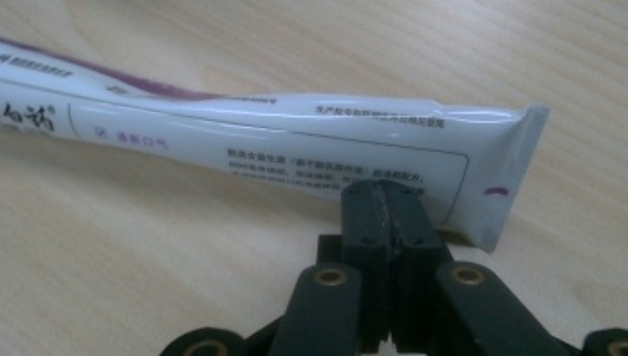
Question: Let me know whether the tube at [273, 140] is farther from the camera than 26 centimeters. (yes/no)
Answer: No.

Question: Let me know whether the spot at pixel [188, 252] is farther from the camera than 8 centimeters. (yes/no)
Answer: Yes.

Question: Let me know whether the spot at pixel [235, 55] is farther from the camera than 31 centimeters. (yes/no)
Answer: No.

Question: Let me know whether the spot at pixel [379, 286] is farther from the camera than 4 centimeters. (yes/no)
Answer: Yes.

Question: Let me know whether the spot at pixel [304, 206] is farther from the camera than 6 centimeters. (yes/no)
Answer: Yes.

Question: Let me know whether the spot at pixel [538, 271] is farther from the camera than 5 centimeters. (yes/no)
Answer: Yes.

